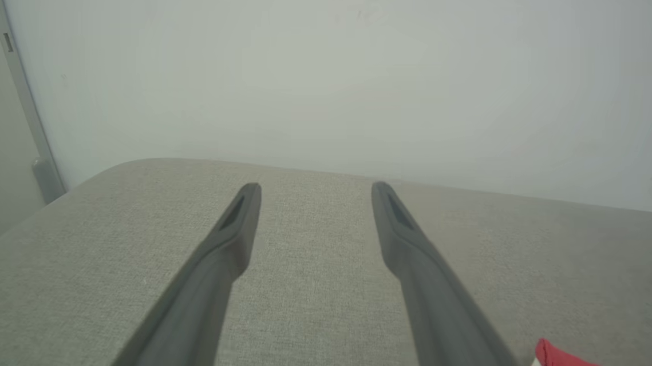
Q: From where this photo was taken, how far away is the point at (x=449, y=149) in cm?
A: around 60.8 centimetres
Q: Find the depth of the point at (x=504, y=104). [cm]
A: around 55.3 centimetres
Q: how far away is the point at (x=350, y=94) from the camera in this shot
[cm]
A: around 56.3 centimetres
Q: What's the depth of the point at (x=516, y=167) in this frame in cm?
A: around 61.8 centimetres
Q: Checking: how far is the point at (x=449, y=149) from the point at (x=619, y=308) in cm?
A: around 40.0 centimetres
Q: Can you tell me whether the point at (x=233, y=26) or the point at (x=93, y=340) is closer to the camera?
A: the point at (x=93, y=340)
